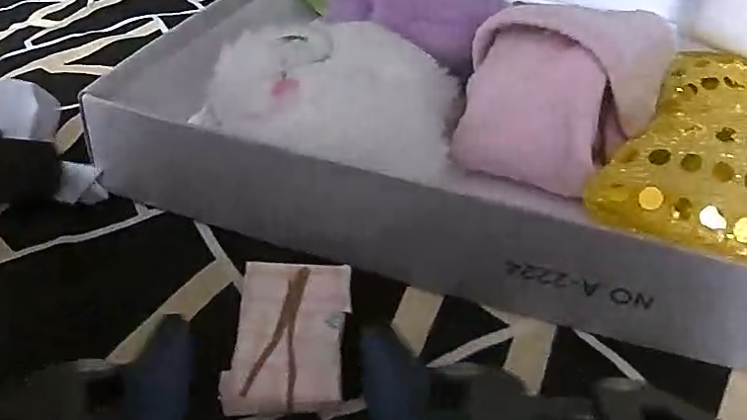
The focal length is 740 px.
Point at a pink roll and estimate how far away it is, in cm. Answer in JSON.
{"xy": [556, 101], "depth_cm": 20.4}
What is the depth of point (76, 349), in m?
0.183
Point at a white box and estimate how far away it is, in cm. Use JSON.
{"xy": [481, 265], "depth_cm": 17.8}
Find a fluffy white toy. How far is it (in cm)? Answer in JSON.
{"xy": [334, 101], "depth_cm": 20.7}
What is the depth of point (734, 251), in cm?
15.8
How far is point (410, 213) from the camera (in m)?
0.182
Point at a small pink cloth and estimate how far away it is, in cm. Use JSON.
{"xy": [289, 337], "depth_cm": 17.0}
